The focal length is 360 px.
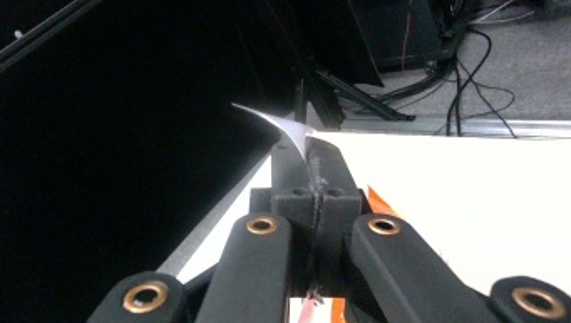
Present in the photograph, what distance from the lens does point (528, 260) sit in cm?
31.8

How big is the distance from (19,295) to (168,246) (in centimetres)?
42.0

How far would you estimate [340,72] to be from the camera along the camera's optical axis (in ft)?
4.81

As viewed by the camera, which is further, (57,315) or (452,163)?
(57,315)

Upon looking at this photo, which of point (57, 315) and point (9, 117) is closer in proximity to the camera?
point (9, 117)

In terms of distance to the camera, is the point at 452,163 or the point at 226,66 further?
the point at 226,66

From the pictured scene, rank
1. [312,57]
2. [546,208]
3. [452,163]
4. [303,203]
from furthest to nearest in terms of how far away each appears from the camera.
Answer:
[312,57], [452,163], [546,208], [303,203]

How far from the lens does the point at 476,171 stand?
0.41 meters

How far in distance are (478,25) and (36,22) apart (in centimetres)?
168.3

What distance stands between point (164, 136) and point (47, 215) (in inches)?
15.37

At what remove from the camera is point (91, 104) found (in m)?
0.96

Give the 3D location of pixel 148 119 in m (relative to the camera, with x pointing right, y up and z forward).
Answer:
(-0.420, 0.128, 1.085)

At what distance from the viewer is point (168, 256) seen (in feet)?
3.93

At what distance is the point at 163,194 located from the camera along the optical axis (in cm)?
115.3

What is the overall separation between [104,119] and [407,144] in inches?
33.25

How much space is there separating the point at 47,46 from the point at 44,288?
0.65m

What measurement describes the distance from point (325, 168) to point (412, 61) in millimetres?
1628

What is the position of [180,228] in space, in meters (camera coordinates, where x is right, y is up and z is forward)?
(-0.357, -0.226, 1.214)

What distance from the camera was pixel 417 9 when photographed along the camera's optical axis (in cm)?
141.2

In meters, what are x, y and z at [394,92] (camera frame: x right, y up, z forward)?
(0.446, 0.284, 1.518)

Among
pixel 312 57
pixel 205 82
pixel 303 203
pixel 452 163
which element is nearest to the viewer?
pixel 303 203

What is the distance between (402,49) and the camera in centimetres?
156.0

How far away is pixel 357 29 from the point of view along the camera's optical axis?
126.4 cm
